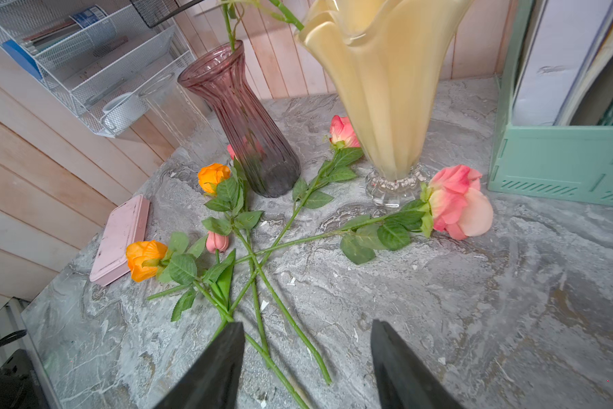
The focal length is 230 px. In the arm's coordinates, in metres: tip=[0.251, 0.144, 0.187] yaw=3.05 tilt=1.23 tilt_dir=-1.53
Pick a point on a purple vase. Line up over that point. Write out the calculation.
Purple vase: at (214, 77)
Going straight down, the gripper lands at: (376, 387)
Gap right in the picture ≈ -0.115 m
Gap up in the picture ≈ 0.268 m
Picture right, in the arm's axes = (cos(yaw), sin(yaw)) = (cos(3.05), sin(3.05)) = (-0.996, 0.091)
Picture up, in the arm's axes = (-sin(yaw), cos(yaw)) = (-0.091, -0.996)
Move = gap right × picture right + gap up × picture up = -0.115 × (-0.996, 0.091) + 0.268 × (-0.091, -0.996) = (0.090, -0.277) m
New position = tip + move = (0.251, 0.144) + (0.090, -0.277) = (0.341, -0.133) m
Length of the move = √(0.090² + (-0.277)²) = 0.291 m
Lined up already (within 0.02 m)? 0.291 ≥ 0.02, so no
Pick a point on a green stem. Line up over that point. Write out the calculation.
Green stem: at (277, 300)
Going straight down, the gripper lands at: (376, 387)
Gap right in the picture ≈ -0.105 m
Gap up in the picture ≈ 0.085 m
Picture right, in the arm's axes = (cos(yaw), sin(yaw)) = (cos(3.05), sin(3.05)) = (-0.996, 0.091)
Picture up, in the arm's axes = (-sin(yaw), cos(yaw)) = (-0.091, -0.996)
Move = gap right × picture right + gap up × picture up = -0.105 × (-0.996, 0.091) + 0.085 × (-0.091, -0.996) = (0.097, -0.094) m
New position = tip + move = (0.251, 0.144) + (0.097, -0.094) = (0.348, 0.050) m
Length of the move = √(0.097² + (-0.094)²) = 0.135 m
Lined up already (within 0.02 m)? 0.135 ≥ 0.02, so no
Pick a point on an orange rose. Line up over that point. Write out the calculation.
Orange rose: at (143, 251)
Going straight down, the gripper lands at: (376, 387)
Gap right in the picture ≈ -0.344 m
Gap up in the picture ≈ 0.173 m
Picture right, in the arm's axes = (cos(yaw), sin(yaw)) = (cos(3.05), sin(3.05)) = (-0.996, 0.091)
Picture up, in the arm's axes = (-sin(yaw), cos(yaw)) = (-0.091, -0.996)
Move = gap right × picture right + gap up × picture up = -0.344 × (-0.996, 0.091) + 0.173 × (-0.091, -0.996) = (0.327, -0.204) m
New position = tip + move = (0.251, 0.144) + (0.327, -0.204) = (0.578, -0.060) m
Length of the move = √(0.327² + (-0.204)²) = 0.385 m
Lined up already (within 0.02 m)? 0.385 ≥ 0.02, so no
